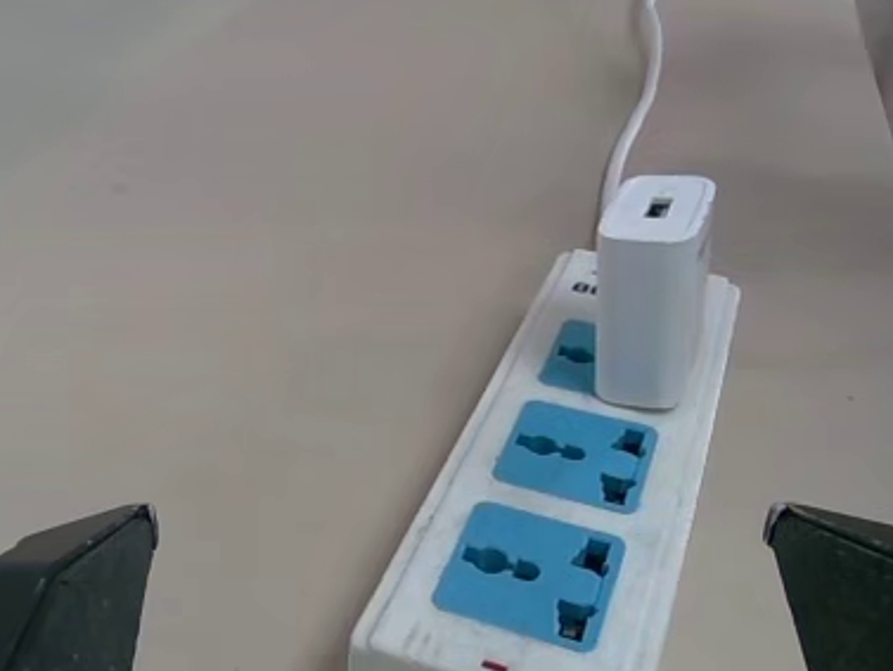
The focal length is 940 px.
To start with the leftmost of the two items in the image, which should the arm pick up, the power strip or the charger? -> The power strip.
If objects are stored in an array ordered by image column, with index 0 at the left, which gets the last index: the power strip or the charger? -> The charger.
